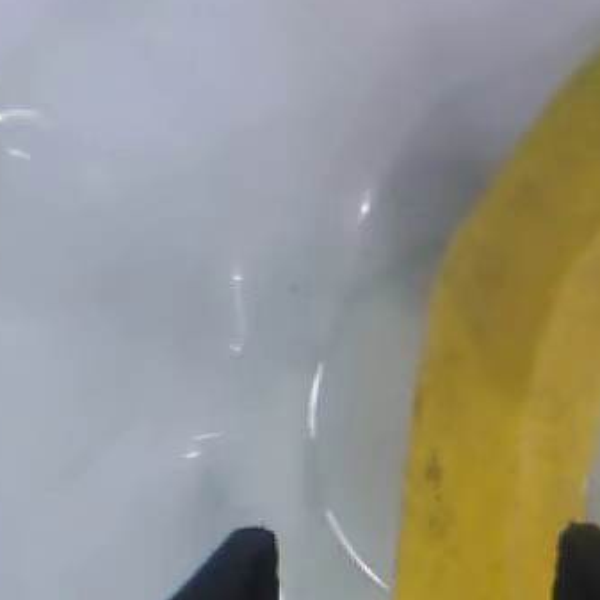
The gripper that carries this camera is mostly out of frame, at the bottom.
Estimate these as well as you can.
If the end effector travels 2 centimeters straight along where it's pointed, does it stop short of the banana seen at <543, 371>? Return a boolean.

true

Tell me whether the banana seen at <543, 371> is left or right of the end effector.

right

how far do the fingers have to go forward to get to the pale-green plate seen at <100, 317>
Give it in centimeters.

5.6

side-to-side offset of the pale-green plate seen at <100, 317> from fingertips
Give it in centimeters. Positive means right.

-5.9

